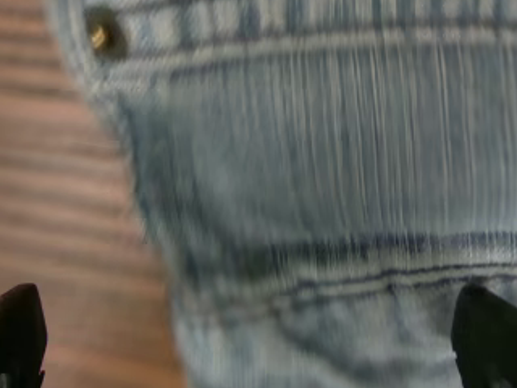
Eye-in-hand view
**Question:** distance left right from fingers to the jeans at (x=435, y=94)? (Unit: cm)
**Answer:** Something like 3.0 cm to the right.

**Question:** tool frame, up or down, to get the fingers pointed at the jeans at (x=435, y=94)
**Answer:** For pointing at the jeans at (x=435, y=94), the required vertical shift in the gripper frame is up.

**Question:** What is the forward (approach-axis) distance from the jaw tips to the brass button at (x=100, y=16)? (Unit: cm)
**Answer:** 2.2 cm along the approach axis.

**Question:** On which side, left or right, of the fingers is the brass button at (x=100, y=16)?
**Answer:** Left!

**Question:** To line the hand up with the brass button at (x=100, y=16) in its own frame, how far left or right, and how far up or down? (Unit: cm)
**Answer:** It's 2.9 cm to the left and 4.9 cm up.

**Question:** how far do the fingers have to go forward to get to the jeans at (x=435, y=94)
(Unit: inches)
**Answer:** 0.5 in more.

